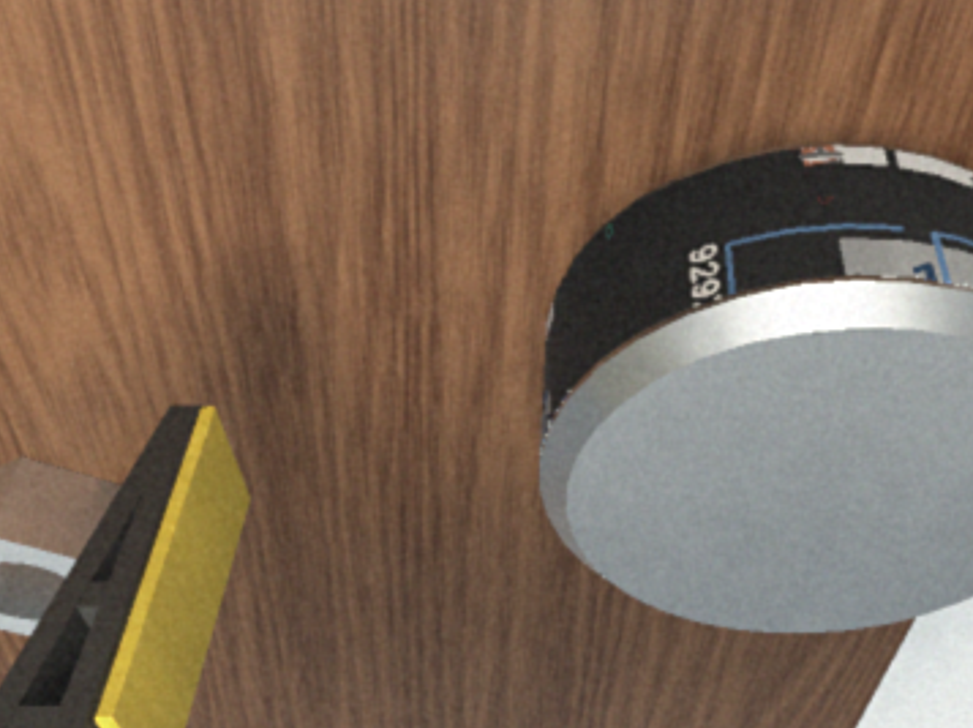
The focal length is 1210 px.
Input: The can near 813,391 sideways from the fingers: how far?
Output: Compared with the fingertips, the can near 813,391 sits off to the side by 2.1 cm right.
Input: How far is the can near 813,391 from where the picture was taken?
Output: In camera coordinates, the can near 813,391 has a depth of 15.9 cm.
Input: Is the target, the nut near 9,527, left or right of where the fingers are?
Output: The nut near 9,527 lies to the gripper's left.
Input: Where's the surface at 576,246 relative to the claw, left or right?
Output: With the gripper as reference, the surface at 576,246 sits to the left.
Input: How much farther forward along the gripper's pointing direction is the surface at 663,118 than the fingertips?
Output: Measured along the approach axis, the fingertips are short of the surface at 663,118 by 4.8 cm.
